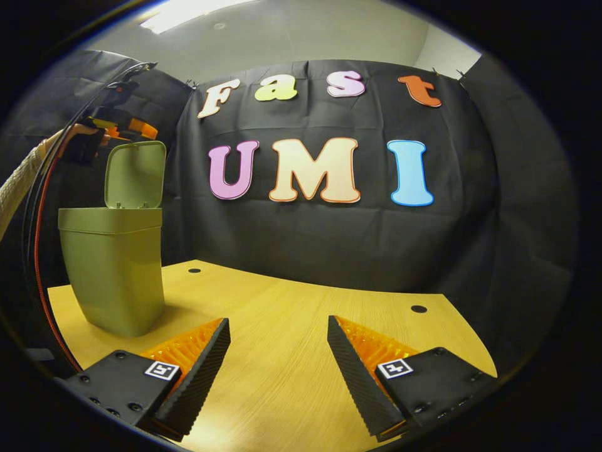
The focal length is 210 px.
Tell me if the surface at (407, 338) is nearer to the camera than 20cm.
No.
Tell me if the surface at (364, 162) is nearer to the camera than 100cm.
Yes.
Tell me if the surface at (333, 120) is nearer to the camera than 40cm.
No.
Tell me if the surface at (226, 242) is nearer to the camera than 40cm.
No.
